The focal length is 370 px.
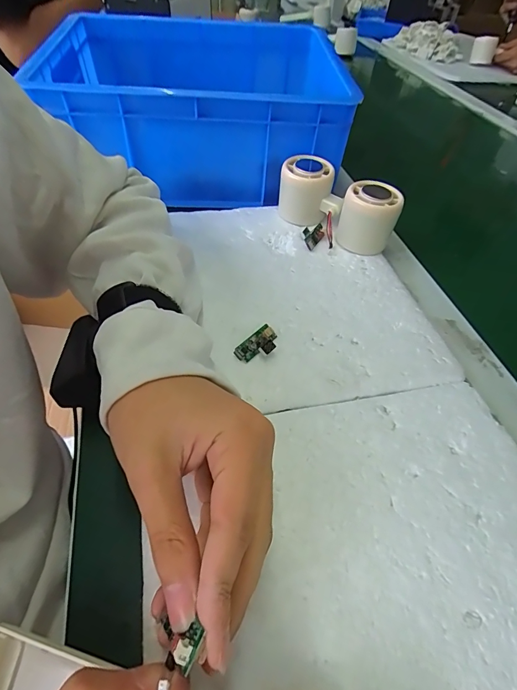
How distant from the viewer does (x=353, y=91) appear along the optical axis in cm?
38.1

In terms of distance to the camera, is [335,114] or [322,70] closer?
[335,114]

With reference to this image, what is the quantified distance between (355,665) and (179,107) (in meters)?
0.450

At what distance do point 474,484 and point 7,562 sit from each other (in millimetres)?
322

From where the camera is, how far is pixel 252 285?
35.0 cm

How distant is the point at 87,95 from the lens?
1.175ft

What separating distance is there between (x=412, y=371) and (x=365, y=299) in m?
0.086

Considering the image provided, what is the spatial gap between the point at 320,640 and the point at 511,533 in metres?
0.127

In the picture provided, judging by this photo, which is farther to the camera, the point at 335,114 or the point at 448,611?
the point at 335,114

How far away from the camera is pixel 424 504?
8.90 inches

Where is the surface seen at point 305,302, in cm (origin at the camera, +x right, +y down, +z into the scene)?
(4.2, -3.9, 33.8)

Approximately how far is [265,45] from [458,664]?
0.643 m

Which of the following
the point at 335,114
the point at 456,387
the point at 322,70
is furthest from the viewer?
the point at 322,70

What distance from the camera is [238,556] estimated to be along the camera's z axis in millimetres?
150

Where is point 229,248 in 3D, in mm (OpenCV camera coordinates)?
(-30, -99, 386)

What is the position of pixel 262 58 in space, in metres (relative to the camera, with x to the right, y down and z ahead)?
(0.006, -0.381, 0.498)

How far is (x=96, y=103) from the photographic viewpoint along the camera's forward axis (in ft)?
1.192

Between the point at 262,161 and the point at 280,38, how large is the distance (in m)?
0.221

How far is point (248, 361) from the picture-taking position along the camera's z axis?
28.9cm

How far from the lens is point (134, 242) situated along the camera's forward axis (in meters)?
0.273

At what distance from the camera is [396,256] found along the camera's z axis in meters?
0.415

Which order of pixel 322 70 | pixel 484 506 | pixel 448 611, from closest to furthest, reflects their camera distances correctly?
pixel 448 611, pixel 484 506, pixel 322 70

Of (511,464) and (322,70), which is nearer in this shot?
(511,464)
